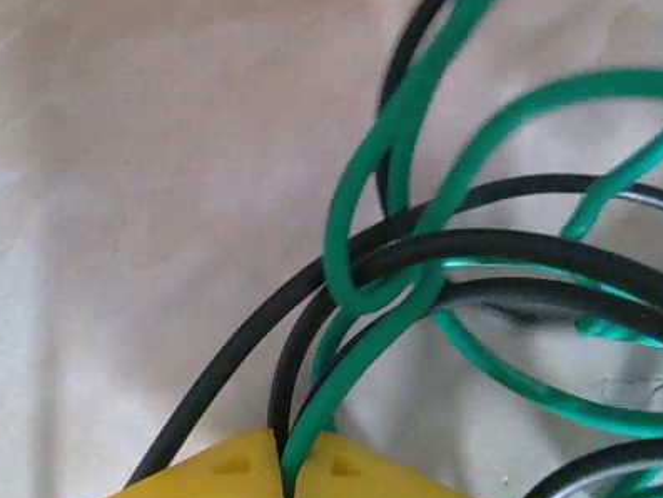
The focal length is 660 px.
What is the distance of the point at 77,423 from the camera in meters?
0.10

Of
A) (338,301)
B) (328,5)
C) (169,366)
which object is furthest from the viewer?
(328,5)

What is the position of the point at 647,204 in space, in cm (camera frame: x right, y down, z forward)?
(5.5, -0.8, 11.8)

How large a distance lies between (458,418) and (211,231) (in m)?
0.05

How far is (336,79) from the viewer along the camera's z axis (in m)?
0.12

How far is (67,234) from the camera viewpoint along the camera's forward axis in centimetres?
10.5

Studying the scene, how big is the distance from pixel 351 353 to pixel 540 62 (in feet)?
0.24

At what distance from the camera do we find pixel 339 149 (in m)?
0.11

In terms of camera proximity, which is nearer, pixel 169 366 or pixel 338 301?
pixel 338 301

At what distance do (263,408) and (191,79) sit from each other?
0.190 feet

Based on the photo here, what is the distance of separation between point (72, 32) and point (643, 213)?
106mm

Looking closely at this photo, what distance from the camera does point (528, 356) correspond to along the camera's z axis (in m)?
0.11

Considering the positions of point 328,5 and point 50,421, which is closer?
point 50,421

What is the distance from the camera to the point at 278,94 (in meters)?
0.12

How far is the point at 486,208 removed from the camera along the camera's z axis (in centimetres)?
11.5

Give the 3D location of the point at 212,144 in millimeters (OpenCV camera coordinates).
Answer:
(-20, -18, 112)

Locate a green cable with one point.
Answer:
[344, 373]

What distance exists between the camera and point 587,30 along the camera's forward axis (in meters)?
0.13
